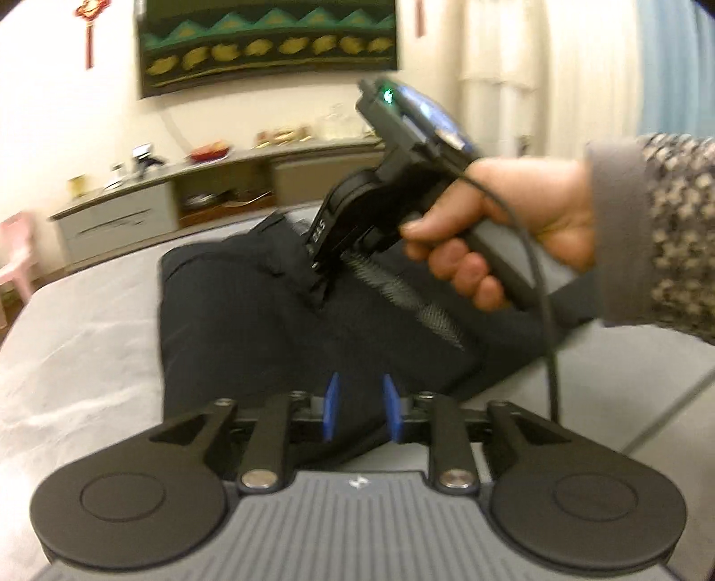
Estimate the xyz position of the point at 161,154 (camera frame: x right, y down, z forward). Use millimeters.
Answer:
(-1096, -828, 1462)

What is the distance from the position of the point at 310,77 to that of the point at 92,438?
6.554 feet

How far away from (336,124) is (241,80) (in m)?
0.615

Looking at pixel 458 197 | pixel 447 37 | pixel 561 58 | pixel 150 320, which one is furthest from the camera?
pixel 447 37

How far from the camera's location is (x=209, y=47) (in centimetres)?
118.5

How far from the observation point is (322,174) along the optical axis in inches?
62.11

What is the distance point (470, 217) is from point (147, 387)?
0.276m

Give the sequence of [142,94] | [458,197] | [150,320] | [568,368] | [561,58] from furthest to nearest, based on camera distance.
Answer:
[561,58]
[142,94]
[150,320]
[568,368]
[458,197]

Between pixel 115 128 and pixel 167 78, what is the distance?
0.402 meters

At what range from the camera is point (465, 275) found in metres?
0.199

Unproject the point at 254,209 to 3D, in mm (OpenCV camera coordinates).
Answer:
(-528, -477, 1568)

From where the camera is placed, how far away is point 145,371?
24.5 cm

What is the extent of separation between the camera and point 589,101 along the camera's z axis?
139.3 cm

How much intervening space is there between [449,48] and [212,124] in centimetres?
169.5

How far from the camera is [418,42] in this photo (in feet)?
5.526

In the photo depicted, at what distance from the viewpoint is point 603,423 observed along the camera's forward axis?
0.203 metres

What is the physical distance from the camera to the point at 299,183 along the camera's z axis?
1.555 metres

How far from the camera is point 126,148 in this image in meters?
1.342

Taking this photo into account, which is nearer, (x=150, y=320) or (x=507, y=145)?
(x=150, y=320)

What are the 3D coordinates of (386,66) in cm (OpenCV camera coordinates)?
(16.3, -143.8, 162.8)

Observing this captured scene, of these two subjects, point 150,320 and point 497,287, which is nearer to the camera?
point 497,287

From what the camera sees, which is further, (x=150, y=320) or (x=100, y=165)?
(x=100, y=165)

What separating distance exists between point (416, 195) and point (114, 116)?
1.926 metres
